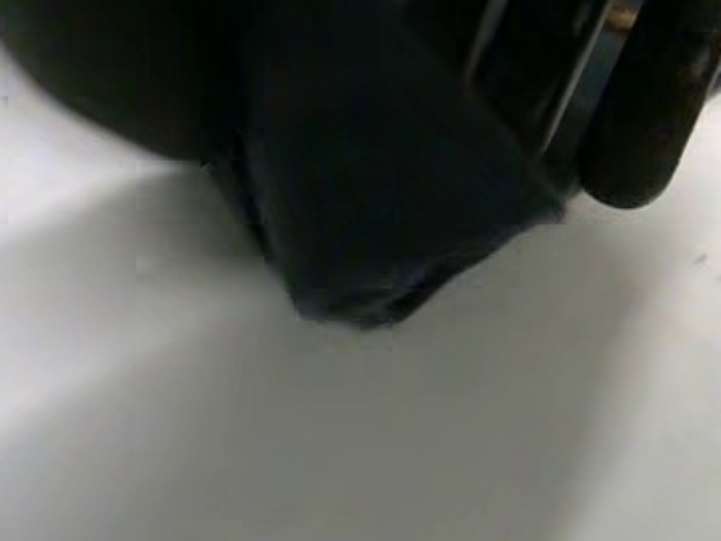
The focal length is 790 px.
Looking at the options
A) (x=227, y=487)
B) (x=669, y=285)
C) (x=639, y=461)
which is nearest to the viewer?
(x=227, y=487)

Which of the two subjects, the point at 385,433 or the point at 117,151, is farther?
the point at 117,151

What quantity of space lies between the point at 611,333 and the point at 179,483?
81 mm

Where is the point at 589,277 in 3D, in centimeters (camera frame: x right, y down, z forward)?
(4.5, 0.1, 15.4)

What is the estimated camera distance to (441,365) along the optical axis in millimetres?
128

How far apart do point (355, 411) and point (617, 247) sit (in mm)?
76

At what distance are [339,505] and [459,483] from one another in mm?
18

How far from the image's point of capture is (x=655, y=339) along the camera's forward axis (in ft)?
0.48

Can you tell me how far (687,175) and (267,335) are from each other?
12.4 centimetres

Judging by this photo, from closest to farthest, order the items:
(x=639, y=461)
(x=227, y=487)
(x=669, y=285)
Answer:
(x=227, y=487) < (x=639, y=461) < (x=669, y=285)

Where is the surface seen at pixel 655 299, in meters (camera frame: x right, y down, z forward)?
(0.058, 0.006, 0.155)

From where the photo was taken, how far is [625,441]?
127 mm

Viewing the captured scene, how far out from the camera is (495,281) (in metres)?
0.15

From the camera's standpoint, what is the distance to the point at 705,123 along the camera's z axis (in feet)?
0.71

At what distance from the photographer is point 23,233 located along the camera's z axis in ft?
0.40

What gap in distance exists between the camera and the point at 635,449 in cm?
12.6

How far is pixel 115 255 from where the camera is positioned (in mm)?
124

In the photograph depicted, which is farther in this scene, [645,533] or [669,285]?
[669,285]

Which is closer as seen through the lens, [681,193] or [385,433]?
[385,433]

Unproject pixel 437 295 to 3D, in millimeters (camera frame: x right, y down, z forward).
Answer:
(14, 4, 139)

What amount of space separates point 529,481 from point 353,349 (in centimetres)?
3.2

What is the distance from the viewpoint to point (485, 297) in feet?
0.47
